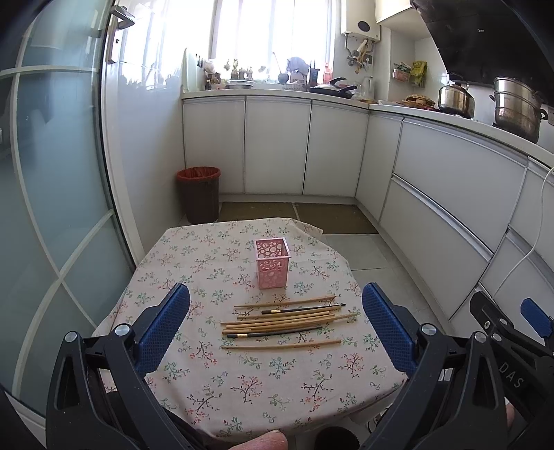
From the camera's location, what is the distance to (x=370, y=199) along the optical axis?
1287 millimetres

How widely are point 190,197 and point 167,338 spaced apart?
115.5 centimetres

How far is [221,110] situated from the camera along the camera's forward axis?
113.4 centimetres

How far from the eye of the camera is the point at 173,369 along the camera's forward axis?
0.984 ft

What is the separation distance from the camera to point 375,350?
1.178ft

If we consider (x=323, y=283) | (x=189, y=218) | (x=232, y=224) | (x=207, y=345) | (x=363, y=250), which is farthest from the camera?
(x=189, y=218)

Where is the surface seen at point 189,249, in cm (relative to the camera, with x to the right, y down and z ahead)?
(-26.9, 7.3, 61.9)

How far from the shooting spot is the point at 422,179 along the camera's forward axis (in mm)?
779

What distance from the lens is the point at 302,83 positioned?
1.452 meters

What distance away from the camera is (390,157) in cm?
103.0

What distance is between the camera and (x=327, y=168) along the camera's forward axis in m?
1.393

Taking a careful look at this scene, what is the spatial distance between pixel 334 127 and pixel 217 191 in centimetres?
84.5

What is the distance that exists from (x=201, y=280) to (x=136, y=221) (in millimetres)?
457

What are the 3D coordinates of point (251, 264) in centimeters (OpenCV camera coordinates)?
(-7.0, 10.8, 58.5)

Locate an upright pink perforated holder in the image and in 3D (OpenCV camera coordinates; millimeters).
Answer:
(272, 263), at (-10, 83, 470)

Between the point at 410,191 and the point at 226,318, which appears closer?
the point at 226,318

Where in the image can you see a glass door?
(52,194)

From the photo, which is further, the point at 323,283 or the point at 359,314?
the point at 323,283

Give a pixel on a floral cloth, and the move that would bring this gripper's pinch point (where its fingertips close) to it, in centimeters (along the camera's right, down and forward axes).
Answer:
[242, 388], offset (-6.0, 25.0, 16.2)

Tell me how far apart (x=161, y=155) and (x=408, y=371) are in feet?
3.752

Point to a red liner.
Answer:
(199,173)
